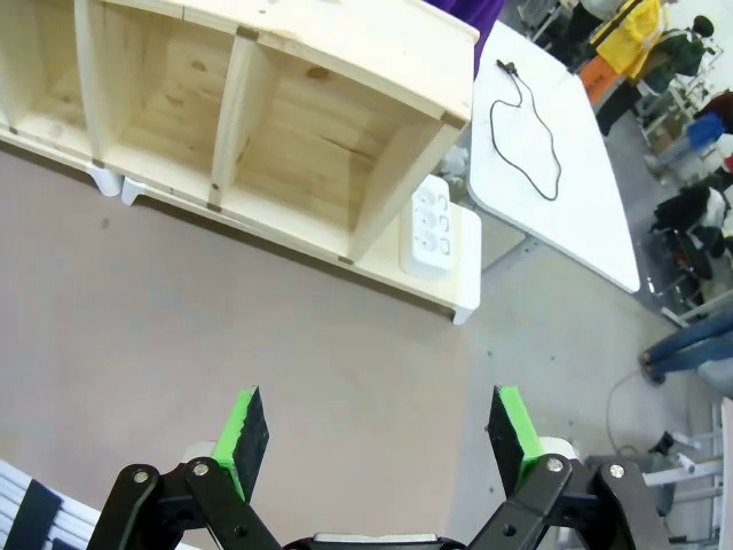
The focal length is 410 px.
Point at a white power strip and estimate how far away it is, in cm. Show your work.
Position in the image: (426, 232)
Endpoints: (401, 226), (450, 226)
Apparent size = 450 - 401 = 49 px
True size ~ 7.7 cm
Depth = focal length * true size / apparent size = 410 * 7.7 / 49 = 64.4 cm
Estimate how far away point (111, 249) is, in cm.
49.2
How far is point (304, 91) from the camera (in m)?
0.538
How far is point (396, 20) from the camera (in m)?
0.371
